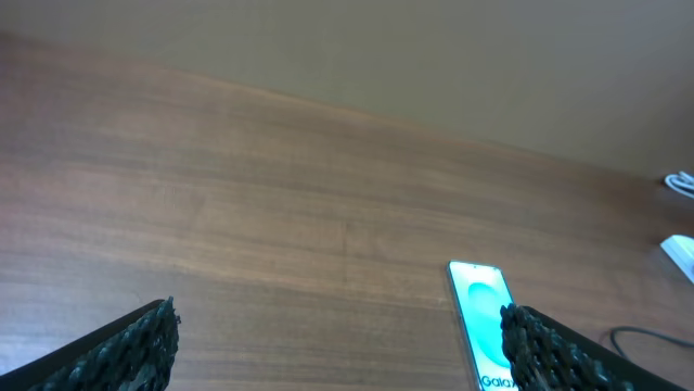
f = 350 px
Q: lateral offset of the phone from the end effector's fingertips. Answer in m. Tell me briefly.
Roughly 0.150 m right for the phone.
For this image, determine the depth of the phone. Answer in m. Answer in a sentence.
That's 0.393 m.
